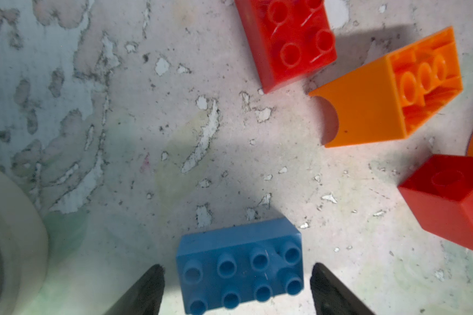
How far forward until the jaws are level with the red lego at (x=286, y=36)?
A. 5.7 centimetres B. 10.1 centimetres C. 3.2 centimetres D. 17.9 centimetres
C.

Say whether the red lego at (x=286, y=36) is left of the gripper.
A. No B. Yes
A.

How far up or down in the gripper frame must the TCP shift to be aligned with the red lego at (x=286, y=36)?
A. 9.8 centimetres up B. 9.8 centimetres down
A.

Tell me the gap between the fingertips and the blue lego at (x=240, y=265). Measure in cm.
1.0 centimetres.

